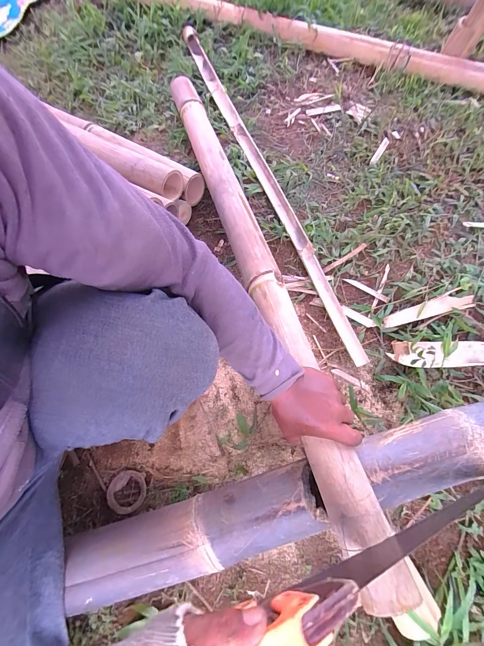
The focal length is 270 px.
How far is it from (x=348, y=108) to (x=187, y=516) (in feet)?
3.895

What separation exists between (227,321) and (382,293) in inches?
19.34

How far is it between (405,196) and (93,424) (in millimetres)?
860

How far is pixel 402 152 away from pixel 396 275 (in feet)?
1.399

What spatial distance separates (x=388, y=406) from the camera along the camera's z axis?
57.4 centimetres

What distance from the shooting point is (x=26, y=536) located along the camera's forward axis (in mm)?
369

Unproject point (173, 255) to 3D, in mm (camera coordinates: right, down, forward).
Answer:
(-65, -63, 257)

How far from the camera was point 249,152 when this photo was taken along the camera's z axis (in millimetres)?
790

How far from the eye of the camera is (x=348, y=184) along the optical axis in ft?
2.493

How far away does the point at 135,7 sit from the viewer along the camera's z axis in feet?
3.411

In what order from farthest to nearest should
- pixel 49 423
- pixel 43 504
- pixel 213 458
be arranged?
pixel 213 458 > pixel 43 504 > pixel 49 423

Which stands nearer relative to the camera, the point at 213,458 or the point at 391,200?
the point at 213,458

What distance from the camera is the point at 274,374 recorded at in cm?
35.3

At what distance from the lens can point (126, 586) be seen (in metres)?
0.380

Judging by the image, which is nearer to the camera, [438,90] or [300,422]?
[300,422]

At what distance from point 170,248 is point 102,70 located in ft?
4.032

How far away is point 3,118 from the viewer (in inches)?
5.48

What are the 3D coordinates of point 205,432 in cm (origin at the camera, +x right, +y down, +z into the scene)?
(-7.4, 22.4, 55.9)

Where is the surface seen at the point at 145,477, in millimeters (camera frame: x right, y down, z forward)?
(-186, 298, 525)

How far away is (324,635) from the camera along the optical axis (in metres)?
0.214

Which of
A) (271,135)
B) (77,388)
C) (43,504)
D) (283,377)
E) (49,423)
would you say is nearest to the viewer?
(77,388)

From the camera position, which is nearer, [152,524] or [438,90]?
[152,524]

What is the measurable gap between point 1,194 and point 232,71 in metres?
1.157
